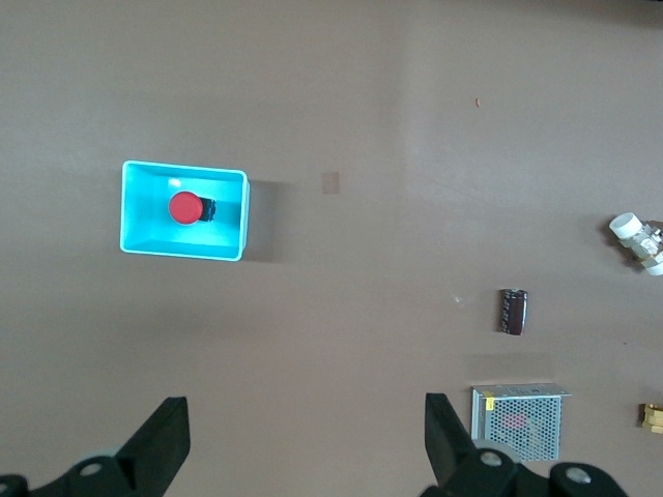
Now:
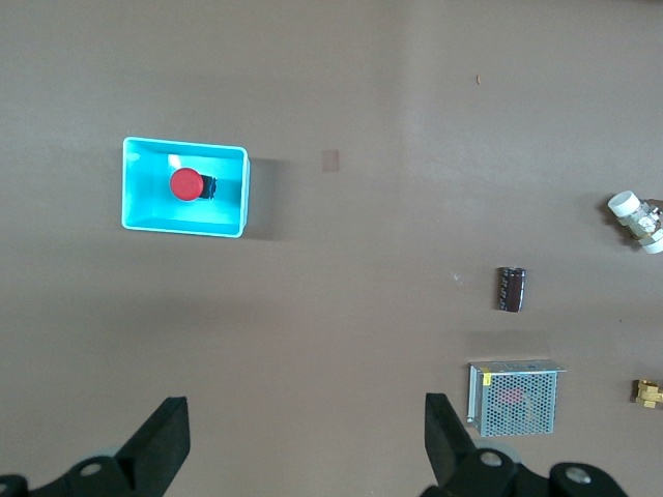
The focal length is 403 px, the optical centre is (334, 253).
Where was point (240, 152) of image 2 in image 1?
[240, 176]
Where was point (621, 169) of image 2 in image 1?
[621, 190]
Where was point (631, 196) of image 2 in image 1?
[632, 217]
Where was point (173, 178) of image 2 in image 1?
[172, 201]
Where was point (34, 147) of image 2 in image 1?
[34, 170]
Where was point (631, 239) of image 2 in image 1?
[633, 261]
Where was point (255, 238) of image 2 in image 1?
[254, 261]
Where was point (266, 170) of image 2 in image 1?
[266, 192]
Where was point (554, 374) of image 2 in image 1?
[558, 398]
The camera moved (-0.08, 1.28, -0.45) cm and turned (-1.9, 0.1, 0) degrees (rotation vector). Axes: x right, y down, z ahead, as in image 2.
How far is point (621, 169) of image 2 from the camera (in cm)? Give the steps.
Same point in image 1: (621, 190)
Lens distortion: small
Corrected for the turn = (621, 190) rotated by (1.9, -0.1, 0) degrees = (622, 176)
Parallax in y = 176 − 169 = 7 px, too small to triangulate
Depth by eye ≈ 57.7 cm
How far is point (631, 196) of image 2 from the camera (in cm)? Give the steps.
Same point in image 1: (632, 217)
Lens distortion: small
Corrected for the turn = (632, 217) rotated by (1.9, -0.1, 0) degrees = (632, 204)
Parallax in y = 204 − 196 = 8 px, too small to triangulate
Depth by eye ≈ 55.0 cm
